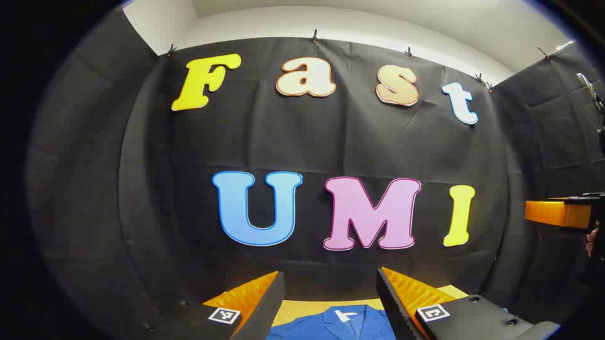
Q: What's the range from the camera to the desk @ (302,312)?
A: Depth: 65.1cm.
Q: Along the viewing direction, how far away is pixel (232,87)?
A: That's 75.5cm.
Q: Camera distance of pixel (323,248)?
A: Somewhere near 69.9cm.
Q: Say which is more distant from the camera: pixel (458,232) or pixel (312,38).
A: It's pixel (312,38).
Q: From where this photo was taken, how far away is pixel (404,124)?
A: The camera is 69.5cm from pixel (404,124).
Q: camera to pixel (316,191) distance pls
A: Its depth is about 70.0cm.
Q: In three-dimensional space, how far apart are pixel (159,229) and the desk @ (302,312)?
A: ~74.4cm
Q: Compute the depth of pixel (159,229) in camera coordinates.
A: 69.9cm, roughly.
